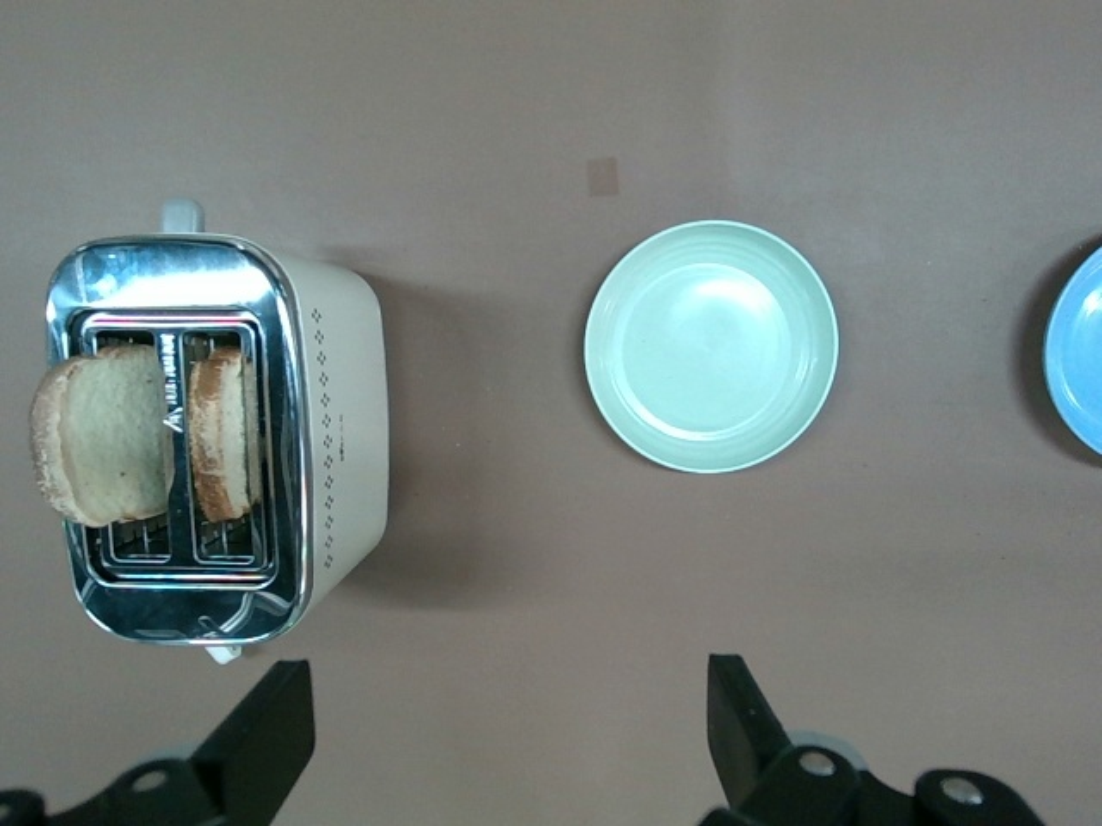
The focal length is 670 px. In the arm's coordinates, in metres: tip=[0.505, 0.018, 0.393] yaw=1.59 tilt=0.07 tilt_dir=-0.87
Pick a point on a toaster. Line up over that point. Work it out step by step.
Toaster: at (178, 577)
Going straight down, the gripper lands at: (572, 429)
Offset right in the picture ~ -0.234 m
Offset up in the picture ~ -0.062 m
Picture right, in the arm's axes = (cos(yaw), sin(yaw)) = (cos(1.59), sin(1.59)) = (-0.019, 1.000)
Picture up, in the arm's axes = (-sin(yaw), cos(yaw)) = (-1.000, -0.019)
Move = offset right * picture right + offset up * picture up = -0.234 * (-0.019, 1.000) + (-0.062) * (-1.000, -0.019) = (0.066, -0.233) m
Target = tip + move = (0.505, 0.018) + (0.066, -0.233) = (0.571, -0.215) m
Distance to move = sqrt(0.066**2 + (-0.233)**2) = 0.242 m
Lined up to begin with (within 0.02 m)? 0.242 >= 0.02, so no
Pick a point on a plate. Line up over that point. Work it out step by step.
Plate: at (713, 326)
Going straight down, the gripper lands at: (572, 429)
Offset right in the picture ~ 0.116 m
Offset up in the picture ~ 0.085 m
Picture right, in the arm's axes = (cos(yaw), sin(yaw)) = (cos(1.59), sin(1.59)) = (-0.019, 1.000)
Picture up, in the arm's axes = (-sin(yaw), cos(yaw)) = (-1.000, -0.019)
Move = offset right * picture right + offset up * picture up = 0.116 * (-0.019, 1.000) + 0.085 * (-1.000, -0.019) = (-0.087, 0.114) m
Target = tip + move = (0.505, 0.018) + (-0.087, 0.114) = (0.418, 0.132) m
Distance to move = sqrt((-0.087)**2 + 0.114**2) = 0.143 m
Lined up to begin with (within 0.02 m)? 0.143 >= 0.02, so no
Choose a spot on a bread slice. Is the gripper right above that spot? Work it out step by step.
Bread slice: at (100, 439)
Going straight down, the gripper lands at: (572, 429)
Offset right in the picture ~ -0.258 m
Offset up in the picture ~ 0.027 m
Picture right, in the arm's axes = (cos(yaw), sin(yaw)) = (cos(1.59), sin(1.59)) = (-0.019, 1.000)
Picture up, in the arm's axes = (-sin(yaw), cos(yaw)) = (-1.000, -0.019)
Move = offset right * picture right + offset up * picture up = -0.258 * (-0.019, 1.000) + 0.027 * (-1.000, -0.019) = (-0.022, -0.259) m
Target = tip + move = (0.505, 0.018) + (-0.022, -0.259) = (0.483, -0.241) m
Distance to move = sqrt((-0.022)**2 + (-0.259)**2) = 0.260 m
Lined up (within 0.02 m)? 0.260 >= 0.02, so no
